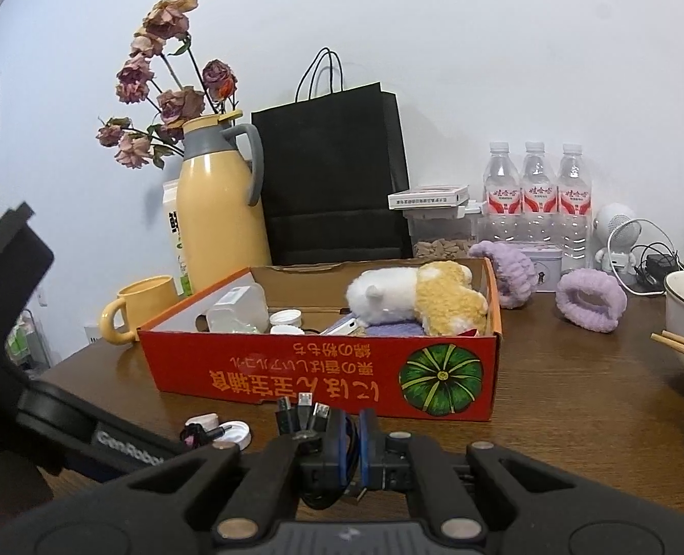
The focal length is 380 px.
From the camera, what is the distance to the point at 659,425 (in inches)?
7.78

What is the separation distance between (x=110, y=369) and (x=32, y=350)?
1.639 metres

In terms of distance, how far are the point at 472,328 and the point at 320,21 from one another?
2.211 feet

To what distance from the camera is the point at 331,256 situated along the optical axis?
64.8 cm

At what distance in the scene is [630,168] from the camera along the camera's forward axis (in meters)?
0.512

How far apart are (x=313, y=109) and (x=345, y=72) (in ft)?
0.449

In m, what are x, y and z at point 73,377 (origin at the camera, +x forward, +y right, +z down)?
(0.416, -0.373, 0.124)

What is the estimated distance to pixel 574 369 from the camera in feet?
0.979

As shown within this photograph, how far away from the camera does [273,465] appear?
7.6cm

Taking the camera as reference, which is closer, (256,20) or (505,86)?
(505,86)

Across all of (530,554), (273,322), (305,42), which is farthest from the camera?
(305,42)

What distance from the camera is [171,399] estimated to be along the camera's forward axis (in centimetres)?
34.0

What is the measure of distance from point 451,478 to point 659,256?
0.672 metres

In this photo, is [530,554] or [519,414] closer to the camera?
[530,554]

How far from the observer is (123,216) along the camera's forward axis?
978mm

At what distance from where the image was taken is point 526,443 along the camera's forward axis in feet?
0.727

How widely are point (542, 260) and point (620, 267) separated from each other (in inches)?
7.11

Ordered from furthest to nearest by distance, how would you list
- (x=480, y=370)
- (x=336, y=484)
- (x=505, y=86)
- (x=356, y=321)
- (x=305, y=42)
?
(x=305, y=42) → (x=505, y=86) → (x=356, y=321) → (x=480, y=370) → (x=336, y=484)

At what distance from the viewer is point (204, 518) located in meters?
0.060

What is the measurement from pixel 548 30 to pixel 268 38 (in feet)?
1.792

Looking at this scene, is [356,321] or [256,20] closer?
[356,321]

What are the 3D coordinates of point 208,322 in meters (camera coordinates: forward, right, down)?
(0.404, -0.148, 0.048)

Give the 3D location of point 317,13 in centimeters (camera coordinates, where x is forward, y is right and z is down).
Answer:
(63.3, -5.1, -53.9)
